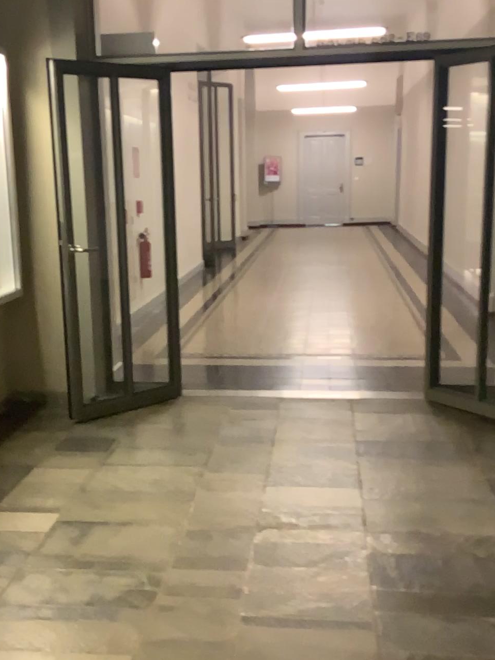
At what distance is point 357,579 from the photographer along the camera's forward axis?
3.03m

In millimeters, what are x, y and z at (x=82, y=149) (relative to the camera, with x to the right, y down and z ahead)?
(-944, -1033, 4583)

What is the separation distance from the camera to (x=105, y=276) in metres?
4.95

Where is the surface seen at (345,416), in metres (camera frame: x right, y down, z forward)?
(0.59, 0.52, 4.93)

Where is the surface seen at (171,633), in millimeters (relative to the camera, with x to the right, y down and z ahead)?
(-254, 1007, 2703)

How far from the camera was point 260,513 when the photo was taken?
142 inches

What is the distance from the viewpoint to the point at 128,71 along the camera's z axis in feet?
15.7

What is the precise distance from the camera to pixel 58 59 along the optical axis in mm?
4535

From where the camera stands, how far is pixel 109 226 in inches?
195

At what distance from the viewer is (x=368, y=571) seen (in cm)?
309

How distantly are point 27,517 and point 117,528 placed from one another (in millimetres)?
442

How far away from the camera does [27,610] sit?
2850 millimetres

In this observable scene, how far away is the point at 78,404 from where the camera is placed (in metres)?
4.94

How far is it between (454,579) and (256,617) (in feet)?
2.52
